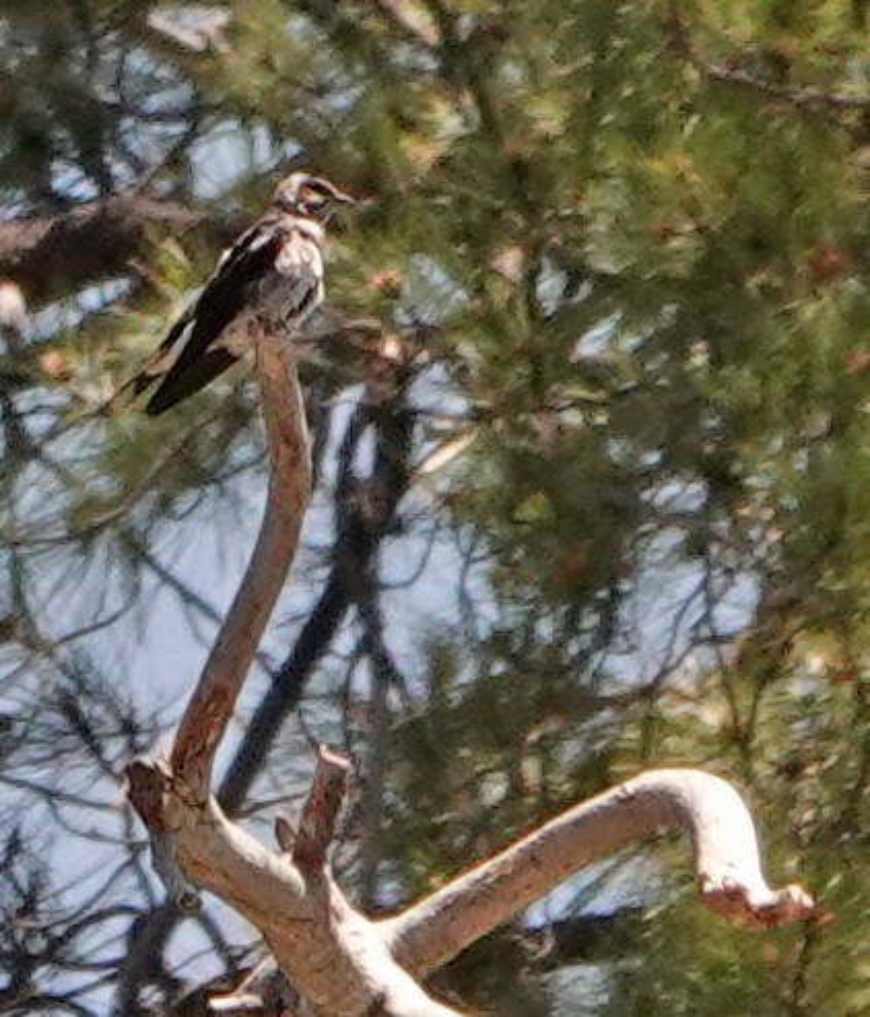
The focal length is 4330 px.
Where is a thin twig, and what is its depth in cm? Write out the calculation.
Location: (320, 811)
Endpoints: (306, 873), (335, 753)
Span in the image = sqrt((335 - 306)**2 + (873 - 753)**2) = 123 px
Real span ~ 6.2 cm
Depth = focal length * real span / span in the image = 4330 * 6.2 / 123 = 218.3 cm
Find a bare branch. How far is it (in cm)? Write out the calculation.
Location: (254, 580)
Endpoints: (196, 799), (283, 353)
Span in the image = sqrt((283 - 196)**2 + (799 - 353)**2) = 454 px
Real span ~ 22.9 cm
Depth = focal length * real span / span in the image = 4330 * 22.9 / 454 = 218.4 cm
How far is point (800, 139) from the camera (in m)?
2.546
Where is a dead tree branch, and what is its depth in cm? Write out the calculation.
Location: (594, 840)
Endpoints: (380, 927), (751, 832)
Span in the image = sqrt((751 - 380)**2 + (927 - 832)**2) = 383 px
Real span ~ 19.6 cm
Depth = focal length * real span / span in the image = 4330 * 19.6 / 383 = 221.6 cm
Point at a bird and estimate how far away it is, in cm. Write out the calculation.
Location: (244, 296)
Endpoints: (110, 413), (337, 188)
Span in the image = sqrt((337 - 110)**2 + (413 - 188)**2) = 320 px
Real span ~ 18.2 cm
Depth = focal length * real span / span in the image = 4330 * 18.2 / 320 = 246.3 cm
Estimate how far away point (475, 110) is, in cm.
267.8
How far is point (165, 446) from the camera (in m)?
2.793
